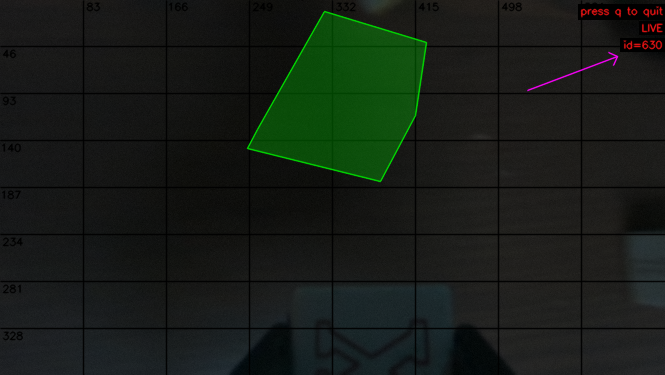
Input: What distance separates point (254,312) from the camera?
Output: 16.4 cm
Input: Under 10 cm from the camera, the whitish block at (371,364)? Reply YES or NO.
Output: YES
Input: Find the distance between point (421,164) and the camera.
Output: 18.1 cm
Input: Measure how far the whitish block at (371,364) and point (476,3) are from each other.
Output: 16.4 cm
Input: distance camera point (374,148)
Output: 17.8 cm
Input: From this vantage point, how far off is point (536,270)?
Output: 18.6 cm
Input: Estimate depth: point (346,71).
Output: 17.9 cm
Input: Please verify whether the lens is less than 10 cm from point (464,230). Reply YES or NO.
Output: NO
